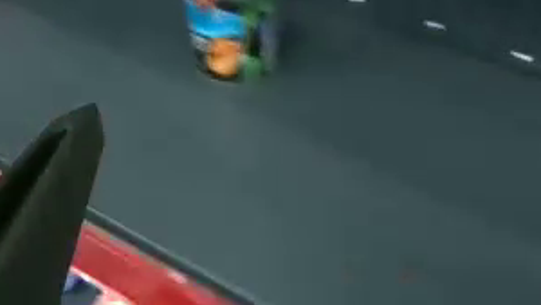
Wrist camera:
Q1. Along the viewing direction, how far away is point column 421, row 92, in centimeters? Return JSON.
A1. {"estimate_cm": 46.9}

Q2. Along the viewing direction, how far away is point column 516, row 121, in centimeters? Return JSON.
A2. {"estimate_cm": 45.0}

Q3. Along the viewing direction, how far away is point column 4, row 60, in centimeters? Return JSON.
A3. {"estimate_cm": 49.4}

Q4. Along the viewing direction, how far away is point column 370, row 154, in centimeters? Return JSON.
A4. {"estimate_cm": 42.8}

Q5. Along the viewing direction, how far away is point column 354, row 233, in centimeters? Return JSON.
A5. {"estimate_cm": 38.4}

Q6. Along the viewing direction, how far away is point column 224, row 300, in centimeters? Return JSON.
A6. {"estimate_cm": 35.2}

